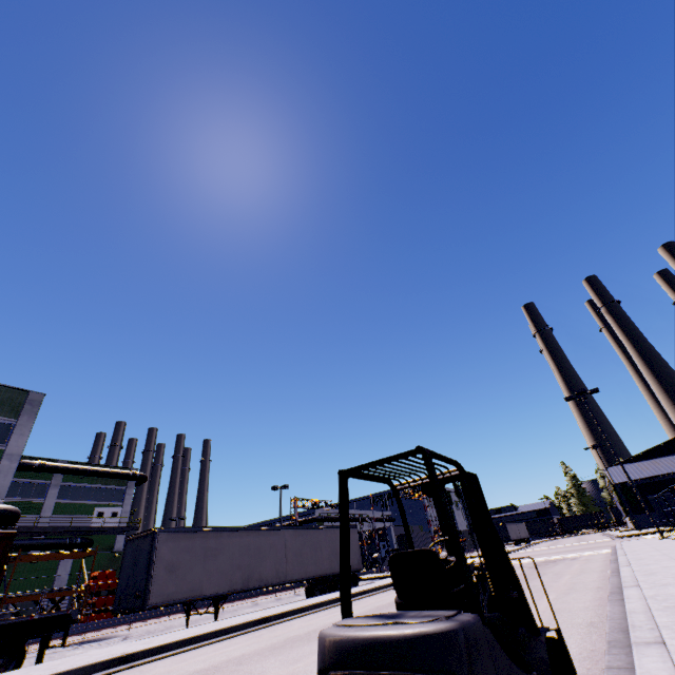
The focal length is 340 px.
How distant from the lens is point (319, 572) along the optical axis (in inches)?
813

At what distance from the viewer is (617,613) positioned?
6.48m

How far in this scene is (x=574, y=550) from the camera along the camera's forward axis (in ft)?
95.8

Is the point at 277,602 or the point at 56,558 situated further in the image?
the point at 56,558

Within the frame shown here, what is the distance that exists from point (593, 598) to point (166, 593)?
1511 centimetres

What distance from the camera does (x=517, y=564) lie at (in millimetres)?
22688

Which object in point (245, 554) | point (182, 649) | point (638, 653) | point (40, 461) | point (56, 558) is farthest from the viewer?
point (40, 461)

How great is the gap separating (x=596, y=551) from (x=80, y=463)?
51.1 m

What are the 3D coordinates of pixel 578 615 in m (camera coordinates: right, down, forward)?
(5.07, 5.85, 7.10)

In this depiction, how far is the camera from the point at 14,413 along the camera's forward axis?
2427 centimetres

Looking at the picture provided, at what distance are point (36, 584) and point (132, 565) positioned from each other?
2218 centimetres

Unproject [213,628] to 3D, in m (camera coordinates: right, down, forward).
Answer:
(-4.24, 9.93, 11.54)

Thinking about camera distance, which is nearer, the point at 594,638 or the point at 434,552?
the point at 434,552

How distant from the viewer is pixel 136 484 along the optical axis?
44.4 m

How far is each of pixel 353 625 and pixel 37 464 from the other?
47.0 meters

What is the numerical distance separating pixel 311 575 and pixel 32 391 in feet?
79.9

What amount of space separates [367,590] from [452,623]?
1964cm

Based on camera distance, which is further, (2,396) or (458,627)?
(2,396)

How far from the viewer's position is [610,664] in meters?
4.17

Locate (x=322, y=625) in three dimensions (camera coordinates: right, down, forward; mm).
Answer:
(-478, 9021, 10555)

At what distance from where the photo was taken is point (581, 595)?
30.0ft

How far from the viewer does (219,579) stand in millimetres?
15859

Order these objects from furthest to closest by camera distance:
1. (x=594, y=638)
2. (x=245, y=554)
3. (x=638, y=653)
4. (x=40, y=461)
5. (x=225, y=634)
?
(x=40, y=461)
(x=245, y=554)
(x=225, y=634)
(x=594, y=638)
(x=638, y=653)
